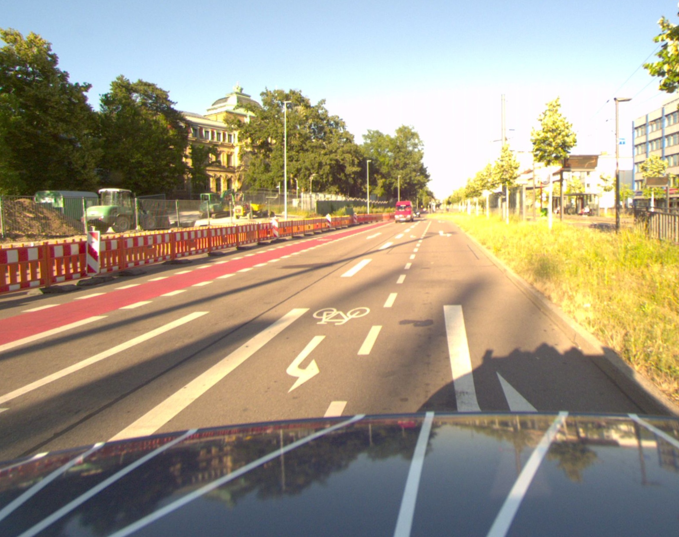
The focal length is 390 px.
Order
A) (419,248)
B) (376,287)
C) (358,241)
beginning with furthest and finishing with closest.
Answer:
(358,241) > (419,248) > (376,287)

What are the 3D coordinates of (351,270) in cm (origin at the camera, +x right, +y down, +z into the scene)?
(46, 5, 1099)

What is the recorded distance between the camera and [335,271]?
442 inches

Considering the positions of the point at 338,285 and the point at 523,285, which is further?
the point at 338,285

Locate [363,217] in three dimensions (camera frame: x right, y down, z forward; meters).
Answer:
(3.25, -6.08, 46.96)

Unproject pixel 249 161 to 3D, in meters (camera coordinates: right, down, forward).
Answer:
(-16.78, -21.44, 82.38)

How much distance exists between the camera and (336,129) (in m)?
69.1

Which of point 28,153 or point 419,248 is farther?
point 28,153

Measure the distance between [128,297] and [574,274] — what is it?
948 centimetres

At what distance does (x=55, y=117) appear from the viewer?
4244 centimetres

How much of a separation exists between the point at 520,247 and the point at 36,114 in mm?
46330

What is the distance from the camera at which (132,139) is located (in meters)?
46.6

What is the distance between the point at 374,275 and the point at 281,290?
2.31 meters

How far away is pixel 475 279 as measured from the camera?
8492mm

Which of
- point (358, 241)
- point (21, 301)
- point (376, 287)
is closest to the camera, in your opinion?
point (376, 287)

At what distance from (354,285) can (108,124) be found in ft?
155

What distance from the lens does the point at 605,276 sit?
6.15 meters

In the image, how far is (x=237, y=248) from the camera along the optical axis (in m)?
18.8

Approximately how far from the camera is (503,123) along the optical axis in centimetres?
2622

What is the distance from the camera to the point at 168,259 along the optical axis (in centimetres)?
1454

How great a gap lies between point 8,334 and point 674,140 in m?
74.0

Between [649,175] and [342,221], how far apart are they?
27.9m

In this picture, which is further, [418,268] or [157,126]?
[157,126]
